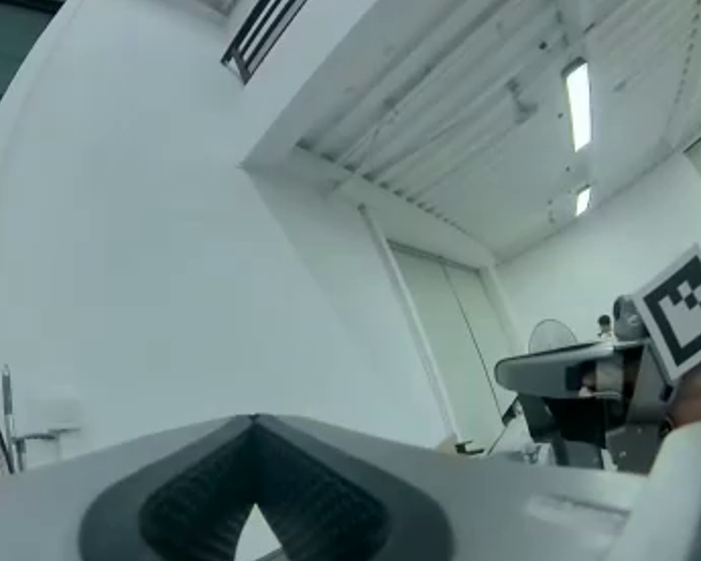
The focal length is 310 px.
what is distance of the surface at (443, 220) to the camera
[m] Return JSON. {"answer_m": 3.69}
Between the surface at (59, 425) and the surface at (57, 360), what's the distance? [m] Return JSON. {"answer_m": 0.17}
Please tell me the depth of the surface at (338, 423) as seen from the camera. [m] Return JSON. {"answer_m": 1.23}
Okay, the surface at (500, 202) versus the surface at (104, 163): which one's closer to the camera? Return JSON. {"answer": "surface at (104, 163)"}
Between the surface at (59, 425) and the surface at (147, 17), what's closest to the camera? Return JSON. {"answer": "surface at (59, 425)"}
